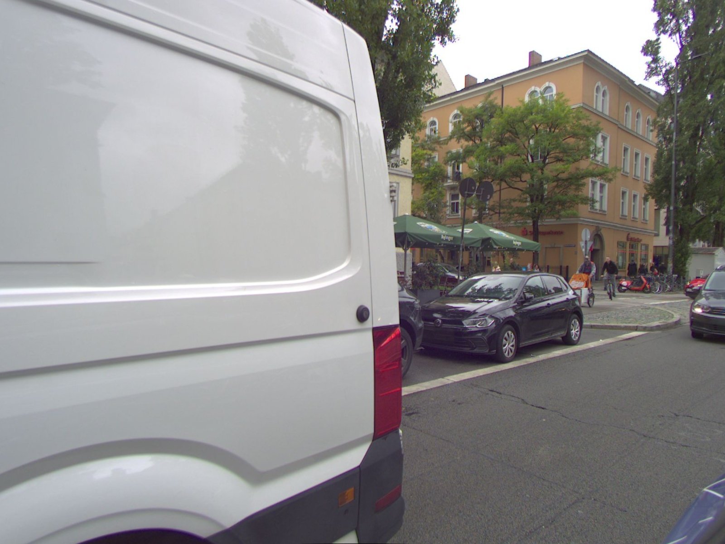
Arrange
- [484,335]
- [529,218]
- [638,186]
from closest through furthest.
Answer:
[484,335] → [529,218] → [638,186]

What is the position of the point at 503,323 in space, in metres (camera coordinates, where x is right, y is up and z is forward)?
(2.21, -0.78, 7.09)

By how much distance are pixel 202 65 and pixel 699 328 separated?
1177 centimetres

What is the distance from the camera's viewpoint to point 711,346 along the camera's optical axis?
346 inches

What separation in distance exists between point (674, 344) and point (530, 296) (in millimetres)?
3659

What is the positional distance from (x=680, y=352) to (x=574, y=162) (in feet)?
98.1

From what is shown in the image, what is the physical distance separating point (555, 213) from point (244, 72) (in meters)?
35.9

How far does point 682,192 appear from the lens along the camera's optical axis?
105 ft

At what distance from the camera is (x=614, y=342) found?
9123mm

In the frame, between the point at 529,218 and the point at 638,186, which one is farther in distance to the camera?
the point at 638,186

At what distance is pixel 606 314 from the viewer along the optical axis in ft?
43.7

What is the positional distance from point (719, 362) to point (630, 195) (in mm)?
38867

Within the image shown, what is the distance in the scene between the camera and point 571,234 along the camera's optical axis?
34.7 m

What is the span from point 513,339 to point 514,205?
29.6 metres

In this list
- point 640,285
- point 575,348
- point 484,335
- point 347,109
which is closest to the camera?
point 347,109

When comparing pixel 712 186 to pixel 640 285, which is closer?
pixel 640 285

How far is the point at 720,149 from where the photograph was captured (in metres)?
30.9

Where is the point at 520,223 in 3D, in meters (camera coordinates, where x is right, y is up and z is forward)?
(13.28, 3.90, 37.93)

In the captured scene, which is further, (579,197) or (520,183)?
(520,183)

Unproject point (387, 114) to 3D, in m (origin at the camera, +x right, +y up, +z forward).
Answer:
(0.09, 0.53, 1.58)

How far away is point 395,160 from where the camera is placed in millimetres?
1613

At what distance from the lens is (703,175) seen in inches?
1217

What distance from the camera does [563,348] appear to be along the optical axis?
840cm
